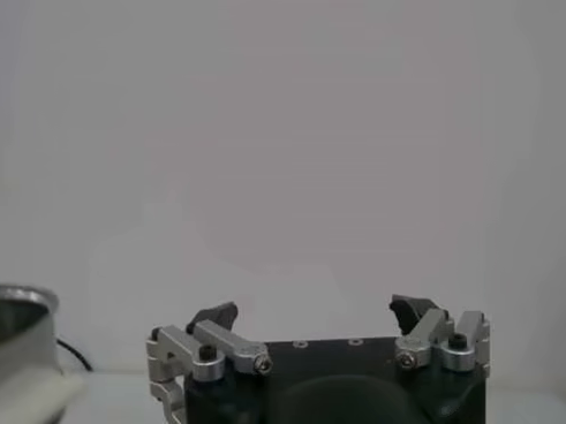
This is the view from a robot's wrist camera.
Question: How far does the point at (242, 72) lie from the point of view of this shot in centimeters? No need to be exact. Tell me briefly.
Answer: 55 cm or so.

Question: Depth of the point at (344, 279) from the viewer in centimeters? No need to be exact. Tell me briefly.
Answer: Its depth is about 56 cm.

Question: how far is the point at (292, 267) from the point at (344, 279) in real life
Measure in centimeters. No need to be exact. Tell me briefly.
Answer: My estimate is 8 cm.

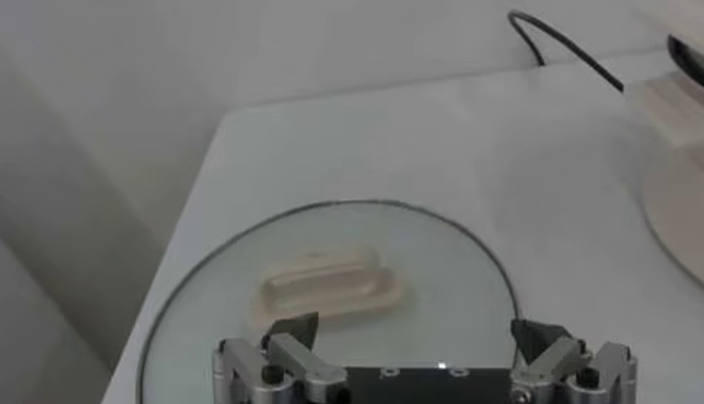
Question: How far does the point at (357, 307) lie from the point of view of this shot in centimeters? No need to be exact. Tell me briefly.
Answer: 33 cm or so.

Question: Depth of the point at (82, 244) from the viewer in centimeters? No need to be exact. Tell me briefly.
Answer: Its depth is about 76 cm.

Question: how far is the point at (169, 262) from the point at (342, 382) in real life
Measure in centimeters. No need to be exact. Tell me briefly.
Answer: My estimate is 32 cm.

